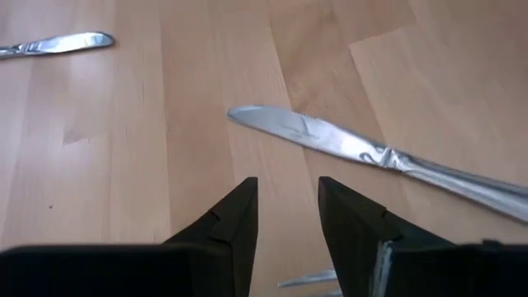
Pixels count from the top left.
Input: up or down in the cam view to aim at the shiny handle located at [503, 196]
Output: down
